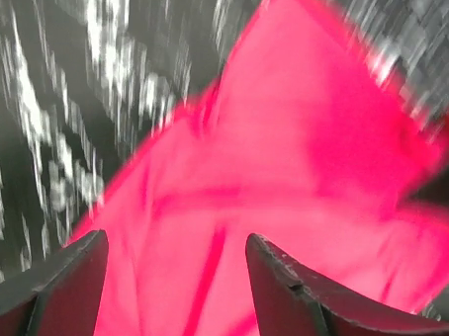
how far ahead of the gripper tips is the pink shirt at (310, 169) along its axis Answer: 9.5 inches
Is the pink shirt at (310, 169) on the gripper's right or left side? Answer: right
